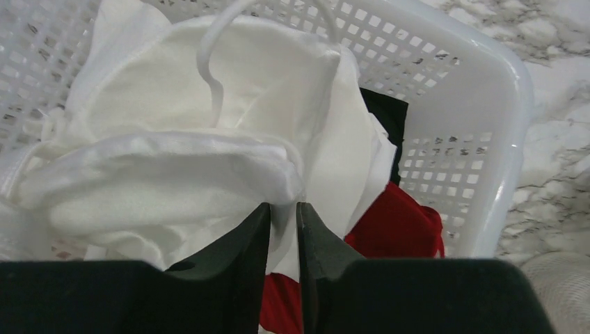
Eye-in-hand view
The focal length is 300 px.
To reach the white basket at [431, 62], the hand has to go right.
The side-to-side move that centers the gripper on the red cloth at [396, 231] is 74 millimeters right.
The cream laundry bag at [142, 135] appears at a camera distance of 144 millimeters.
